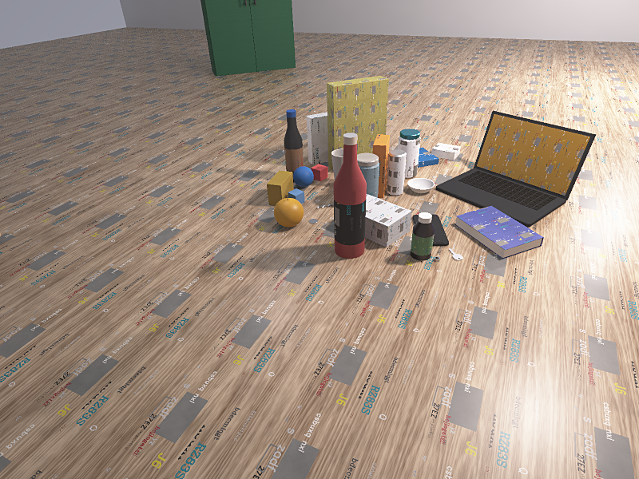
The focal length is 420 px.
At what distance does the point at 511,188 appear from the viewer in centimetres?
130.2

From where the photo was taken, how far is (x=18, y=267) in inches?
41.59

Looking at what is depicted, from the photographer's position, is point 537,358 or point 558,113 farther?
point 558,113

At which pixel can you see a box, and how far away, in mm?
[383,160], 1233 mm

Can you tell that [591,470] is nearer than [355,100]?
Yes

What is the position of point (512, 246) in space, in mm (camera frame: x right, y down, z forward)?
(465, 16, 1016)

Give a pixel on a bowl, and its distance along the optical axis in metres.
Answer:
[421,185], 1.350 metres

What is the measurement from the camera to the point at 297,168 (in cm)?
138.7

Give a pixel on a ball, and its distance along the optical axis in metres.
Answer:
(303, 176), 1.338 metres

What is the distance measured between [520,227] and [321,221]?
523 millimetres

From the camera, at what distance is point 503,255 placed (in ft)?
3.335

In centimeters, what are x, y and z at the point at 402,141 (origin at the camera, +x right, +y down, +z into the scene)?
(26.4, -31.3, 134.7)

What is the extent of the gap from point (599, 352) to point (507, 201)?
55.9 centimetres

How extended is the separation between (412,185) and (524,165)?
0.345m

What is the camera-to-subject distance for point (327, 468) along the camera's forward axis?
613mm

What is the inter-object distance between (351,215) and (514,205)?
54.2 cm

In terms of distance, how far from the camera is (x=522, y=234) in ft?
3.472

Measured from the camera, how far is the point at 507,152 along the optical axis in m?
1.341

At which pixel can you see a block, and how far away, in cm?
[279,187], 124.1 cm

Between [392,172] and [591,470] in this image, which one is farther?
[392,172]

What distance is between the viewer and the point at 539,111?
6.439 ft
